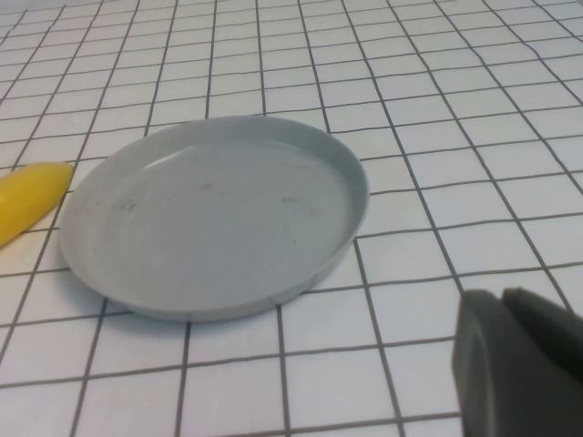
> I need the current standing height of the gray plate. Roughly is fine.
0.02 m
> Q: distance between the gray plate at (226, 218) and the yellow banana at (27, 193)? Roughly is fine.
0.13 m
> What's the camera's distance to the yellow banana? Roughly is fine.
0.36 m
